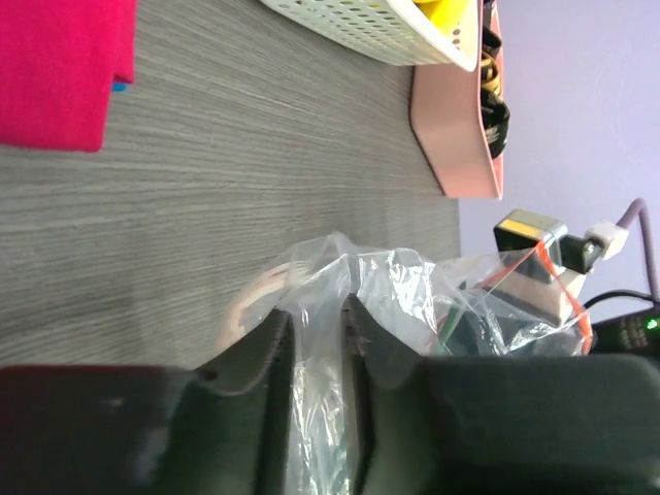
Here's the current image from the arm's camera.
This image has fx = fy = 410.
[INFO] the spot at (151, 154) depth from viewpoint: 17 cm
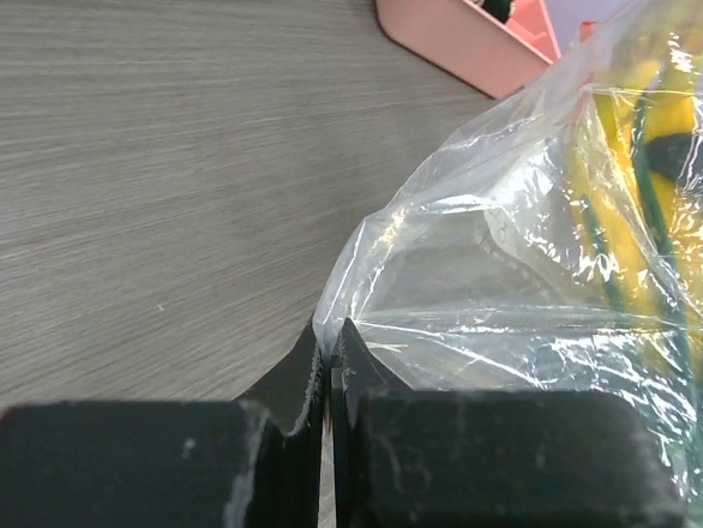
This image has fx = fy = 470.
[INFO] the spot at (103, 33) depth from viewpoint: 29 cm
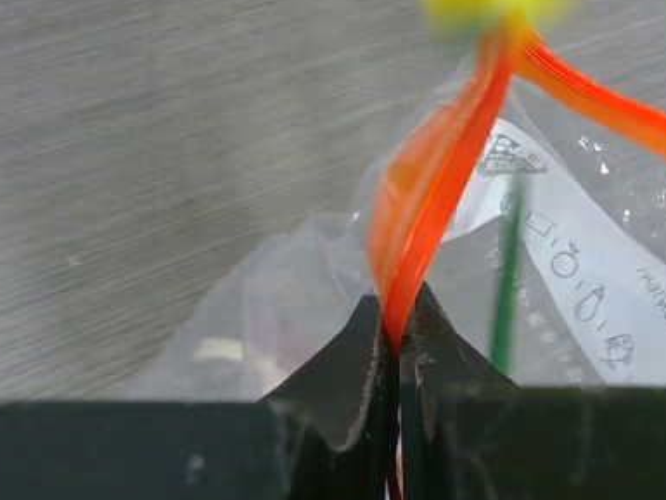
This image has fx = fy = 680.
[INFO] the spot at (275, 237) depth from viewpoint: 32 cm
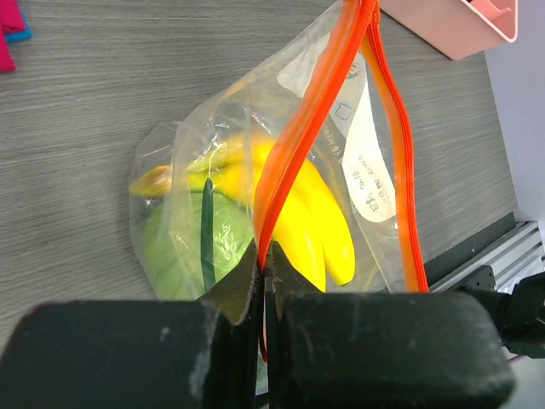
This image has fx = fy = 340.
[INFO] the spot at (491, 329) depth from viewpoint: 3 cm
